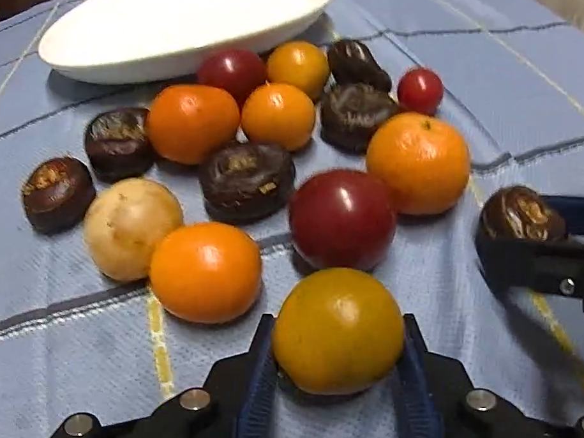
Is the blue checked cloth seen at (23,352)'s pixel x-coordinate greater than half the image width? no
For the part of the empty white oval plate seen at (189,17) to be deleted by the crop, which half of the frame should be trimmed off, right or left? left
Suppose a robot must pull the empty white oval plate seen at (189,17), not push it, so it lines up with the image centre. Which side of the empty white oval plate seen at (189,17) should the gripper hold, left or right? right
By the rule that equal-sized things look smaller with distance, which of two equal-sized objects at these positions would seem largest, the yellow-orange fruit seen at (337,330) or the large orange seen at (419,164)? the yellow-orange fruit
